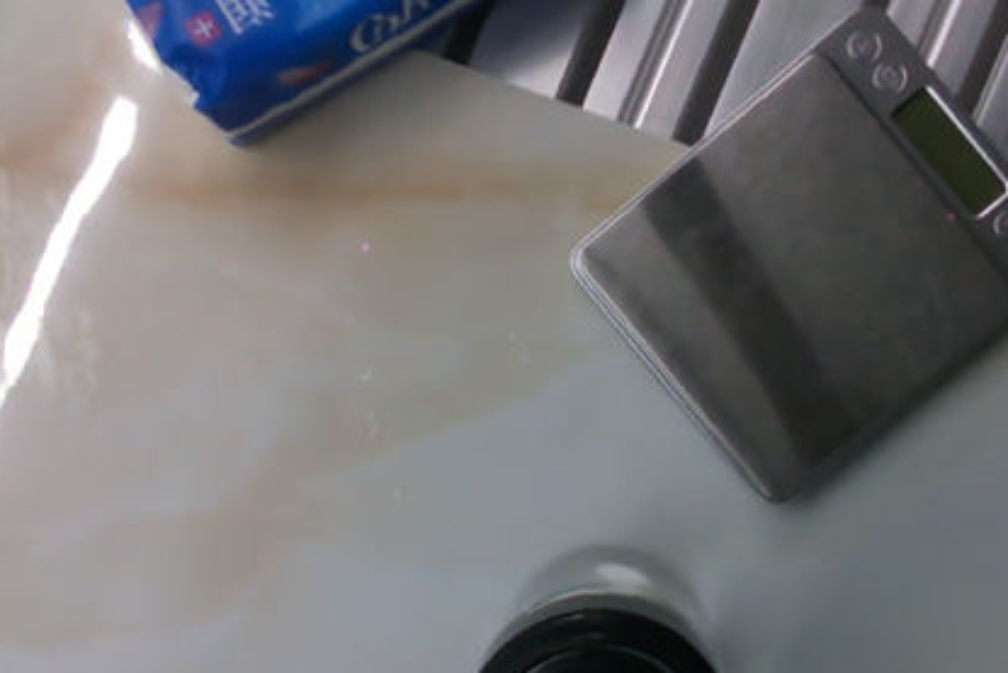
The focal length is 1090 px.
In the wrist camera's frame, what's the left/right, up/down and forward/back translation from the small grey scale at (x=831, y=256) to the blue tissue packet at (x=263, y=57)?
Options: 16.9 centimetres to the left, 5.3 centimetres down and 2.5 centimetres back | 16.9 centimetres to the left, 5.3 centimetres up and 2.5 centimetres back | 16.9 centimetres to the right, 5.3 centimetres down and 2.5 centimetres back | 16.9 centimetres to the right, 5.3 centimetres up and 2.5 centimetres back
16.9 centimetres to the left, 5.3 centimetres up and 2.5 centimetres back
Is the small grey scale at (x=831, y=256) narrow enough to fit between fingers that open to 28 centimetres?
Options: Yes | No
Yes
